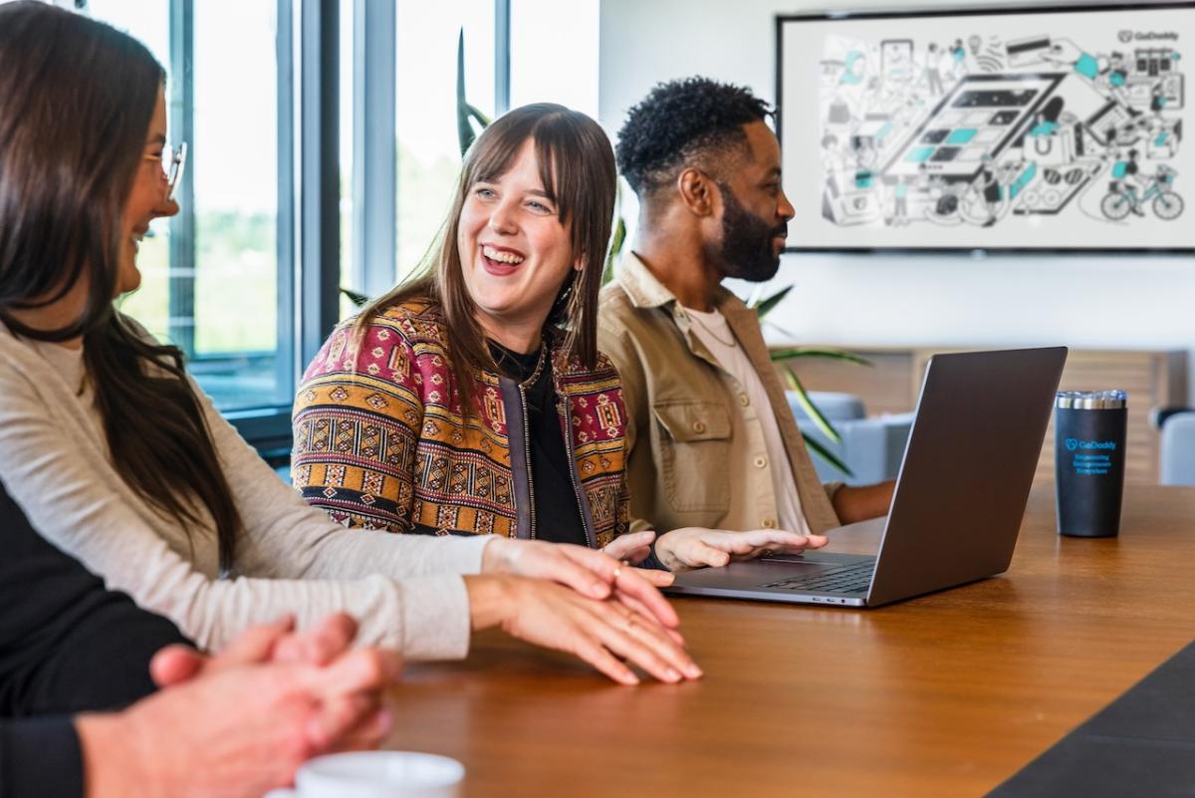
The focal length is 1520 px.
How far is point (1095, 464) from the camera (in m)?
1.988
